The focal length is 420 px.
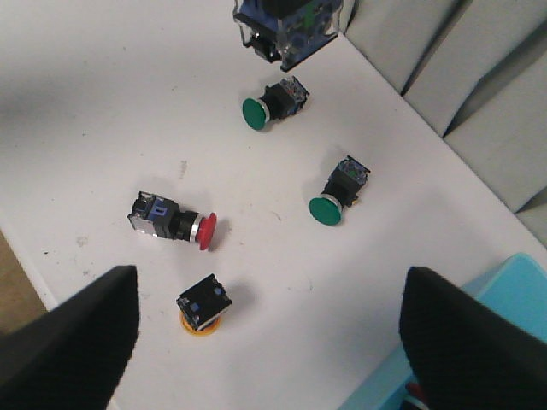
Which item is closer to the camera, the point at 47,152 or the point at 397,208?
the point at 47,152

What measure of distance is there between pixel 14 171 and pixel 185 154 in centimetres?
17.0

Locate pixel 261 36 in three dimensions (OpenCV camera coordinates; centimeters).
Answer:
(-0.6, -10.6, 28.1)

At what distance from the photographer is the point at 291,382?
1.313ft

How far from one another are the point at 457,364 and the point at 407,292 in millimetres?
27

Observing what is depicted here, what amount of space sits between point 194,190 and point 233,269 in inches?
3.84

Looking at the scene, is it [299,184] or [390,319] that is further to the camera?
[299,184]

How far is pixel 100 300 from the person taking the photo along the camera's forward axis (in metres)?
0.09

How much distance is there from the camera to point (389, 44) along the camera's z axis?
0.54m

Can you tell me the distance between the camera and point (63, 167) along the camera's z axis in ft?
1.44

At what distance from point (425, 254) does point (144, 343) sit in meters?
0.32

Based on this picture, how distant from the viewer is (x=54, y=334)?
7.7 centimetres

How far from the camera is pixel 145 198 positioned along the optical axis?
404mm

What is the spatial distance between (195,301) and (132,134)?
22.5 cm

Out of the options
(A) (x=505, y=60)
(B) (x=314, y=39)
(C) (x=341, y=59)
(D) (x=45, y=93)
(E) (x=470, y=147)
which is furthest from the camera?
(C) (x=341, y=59)

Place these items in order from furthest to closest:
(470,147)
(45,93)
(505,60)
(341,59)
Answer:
(341,59)
(470,147)
(45,93)
(505,60)

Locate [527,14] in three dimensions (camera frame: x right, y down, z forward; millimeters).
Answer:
(225, -158, 371)

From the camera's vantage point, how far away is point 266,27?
0.850ft

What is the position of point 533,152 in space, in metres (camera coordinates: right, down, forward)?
(0.279, -0.045, 0.450)

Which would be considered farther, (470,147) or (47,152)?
(470,147)

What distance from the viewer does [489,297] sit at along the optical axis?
44.7 cm

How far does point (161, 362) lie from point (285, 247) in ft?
0.54

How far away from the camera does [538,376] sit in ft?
0.21
